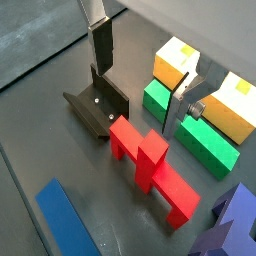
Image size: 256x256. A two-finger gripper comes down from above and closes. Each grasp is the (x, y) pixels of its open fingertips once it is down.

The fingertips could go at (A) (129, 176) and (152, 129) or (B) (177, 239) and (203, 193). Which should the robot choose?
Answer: A

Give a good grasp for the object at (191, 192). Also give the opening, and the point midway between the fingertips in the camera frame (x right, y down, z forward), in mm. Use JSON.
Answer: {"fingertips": [[131, 179], [167, 141]], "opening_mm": 76, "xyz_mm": [38, 36, 235]}

